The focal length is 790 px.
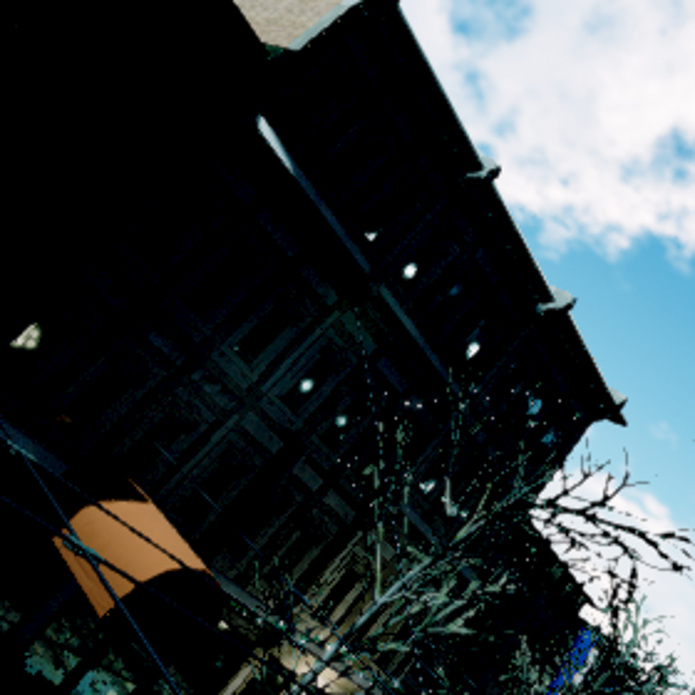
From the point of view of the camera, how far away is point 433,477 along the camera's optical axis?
2198cm

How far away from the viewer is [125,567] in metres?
13.7

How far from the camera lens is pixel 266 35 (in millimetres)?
17106

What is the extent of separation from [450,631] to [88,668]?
23.6ft

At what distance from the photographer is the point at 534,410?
928 inches

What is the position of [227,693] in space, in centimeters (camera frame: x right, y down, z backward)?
(-233, 751, -2027)

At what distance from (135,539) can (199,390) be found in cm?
376

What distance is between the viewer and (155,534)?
14425mm

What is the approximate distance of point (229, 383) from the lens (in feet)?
57.6

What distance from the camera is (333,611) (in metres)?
21.5

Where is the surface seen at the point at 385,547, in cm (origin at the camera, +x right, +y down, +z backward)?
(125, 493, -2165)

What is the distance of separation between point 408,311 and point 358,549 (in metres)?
6.16

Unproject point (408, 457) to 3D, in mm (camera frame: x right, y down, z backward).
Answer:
(1780, 2689, -21224)

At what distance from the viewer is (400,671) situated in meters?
23.6

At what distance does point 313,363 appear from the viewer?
18.8 metres
